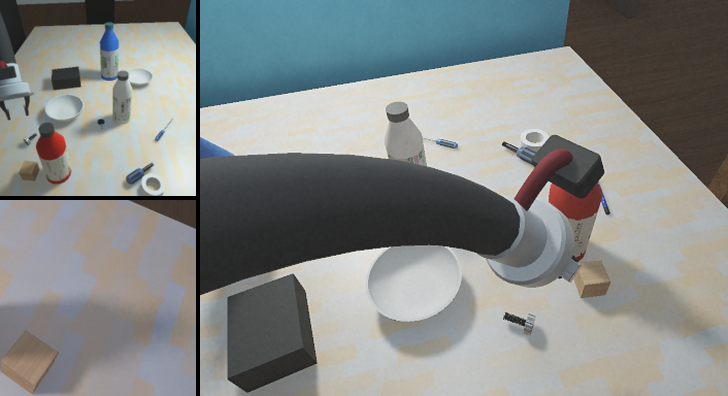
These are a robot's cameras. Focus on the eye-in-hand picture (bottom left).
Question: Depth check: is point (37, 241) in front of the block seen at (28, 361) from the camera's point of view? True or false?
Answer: false

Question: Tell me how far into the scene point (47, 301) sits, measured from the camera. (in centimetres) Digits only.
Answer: 26.8

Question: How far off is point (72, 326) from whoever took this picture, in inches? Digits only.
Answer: 10.3

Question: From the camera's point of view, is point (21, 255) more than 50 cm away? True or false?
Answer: false

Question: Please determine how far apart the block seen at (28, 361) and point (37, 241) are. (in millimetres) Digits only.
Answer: 154

